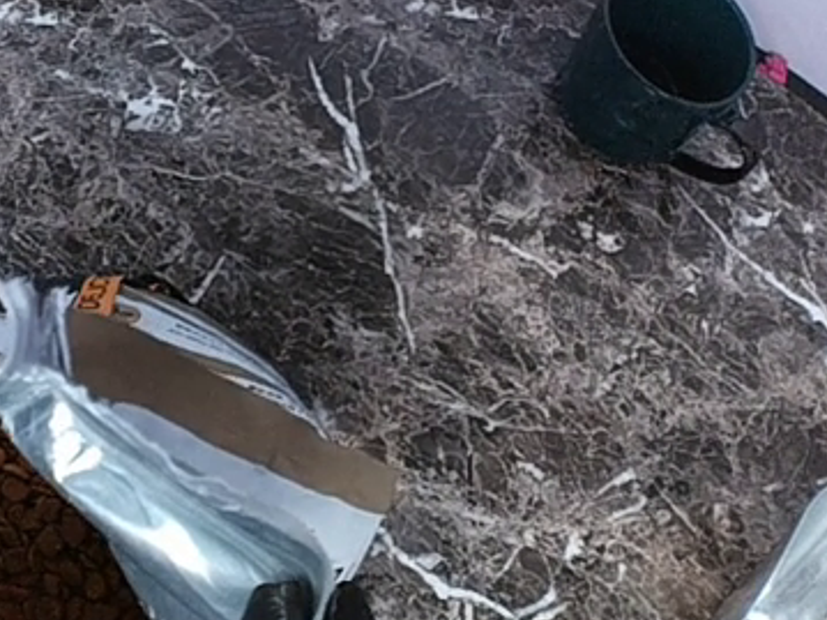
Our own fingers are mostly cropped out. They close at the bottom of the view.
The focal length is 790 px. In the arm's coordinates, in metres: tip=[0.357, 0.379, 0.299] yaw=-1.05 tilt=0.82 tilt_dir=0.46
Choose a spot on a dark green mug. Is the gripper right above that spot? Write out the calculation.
Dark green mug: at (641, 86)
Where the gripper would land: (272, 535)
Error right in the image ≈ 0.171 m
Error up in the image ≈ 0.198 m
Image right, in the arm's axes = (cos(yaw), sin(yaw)) = (cos(-1.05), sin(-1.05)) = (0.498, -0.867)
Image up, in the arm's axes = (-sin(yaw), cos(yaw)) = (0.867, 0.498)
Move = error right × image right + error up × image up = 0.171 × (0.498, -0.867) + 0.198 × (0.867, 0.498) = (0.257, -0.050) m
New position = tip + move = (0.357, 0.379) + (0.257, -0.050) = (0.614, 0.329) m
Distance to move = √(0.257² + (-0.050)²) = 0.262 m
Lined up (within 0.02 m)? 0.262 ≥ 0.02, so no
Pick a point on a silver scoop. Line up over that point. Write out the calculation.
Silver scoop: at (775, 616)
Where the gripper would land: (272, 535)
Error right in the image ≈ 0.244 m
Error up in the image ≈ -0.059 m
Image right, in the arm's axes = (cos(yaw), sin(yaw)) = (cos(-1.05), sin(-1.05)) = (0.498, -0.867)
Image up, in the arm's axes = (-sin(yaw), cos(yaw)) = (0.867, 0.498)
Move = error right × image right + error up × image up = 0.244 × (0.498, -0.867) + (-0.059) × (0.867, 0.498) = (0.070, -0.241) m
New position = tip + move = (0.357, 0.379) + (0.070, -0.241) = (0.427, 0.138) m
Distance to move = √(0.070² + (-0.241)²) = 0.251 m
Lined up before moving (within 0.02 m)? 0.251 ≥ 0.02, so no
